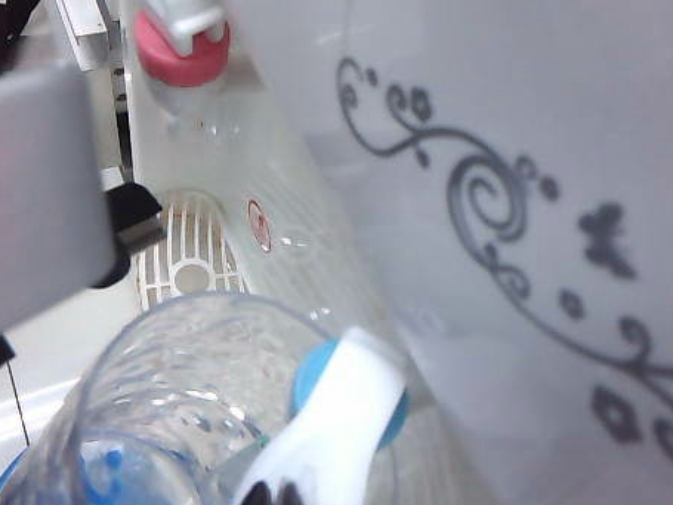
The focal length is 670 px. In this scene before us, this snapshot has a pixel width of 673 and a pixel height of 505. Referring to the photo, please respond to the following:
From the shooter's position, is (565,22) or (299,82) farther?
(299,82)

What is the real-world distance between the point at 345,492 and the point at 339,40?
0.071m

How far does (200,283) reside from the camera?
1.178ft

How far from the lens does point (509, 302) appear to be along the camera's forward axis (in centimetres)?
8.3

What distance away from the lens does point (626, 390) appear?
7.1cm

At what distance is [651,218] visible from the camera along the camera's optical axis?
61 millimetres

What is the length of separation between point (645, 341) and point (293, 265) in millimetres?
248

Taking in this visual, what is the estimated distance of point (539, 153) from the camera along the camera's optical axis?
7.0 cm

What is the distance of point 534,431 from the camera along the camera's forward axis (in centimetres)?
8.7

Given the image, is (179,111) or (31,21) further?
(31,21)

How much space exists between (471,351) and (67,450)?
88 millimetres

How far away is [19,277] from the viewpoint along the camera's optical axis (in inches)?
2.52

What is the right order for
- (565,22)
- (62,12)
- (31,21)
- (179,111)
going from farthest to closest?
(31,21)
(62,12)
(179,111)
(565,22)

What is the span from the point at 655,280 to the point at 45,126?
0.059 meters

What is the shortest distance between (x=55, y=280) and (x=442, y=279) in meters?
0.051

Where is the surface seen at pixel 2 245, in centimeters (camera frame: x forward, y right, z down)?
(6.2, -3.1, -0.1)

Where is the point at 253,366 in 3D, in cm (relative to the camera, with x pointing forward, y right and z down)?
(18.9, -2.3, 3.2)

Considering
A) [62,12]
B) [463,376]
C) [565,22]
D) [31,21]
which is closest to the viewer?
[565,22]

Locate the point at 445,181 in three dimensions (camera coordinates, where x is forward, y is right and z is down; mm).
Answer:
(86, 14, -9)

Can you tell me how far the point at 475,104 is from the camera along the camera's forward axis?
0.076 m

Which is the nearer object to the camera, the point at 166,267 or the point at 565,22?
the point at 565,22

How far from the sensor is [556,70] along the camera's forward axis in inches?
2.53

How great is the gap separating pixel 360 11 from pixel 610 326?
5.2cm
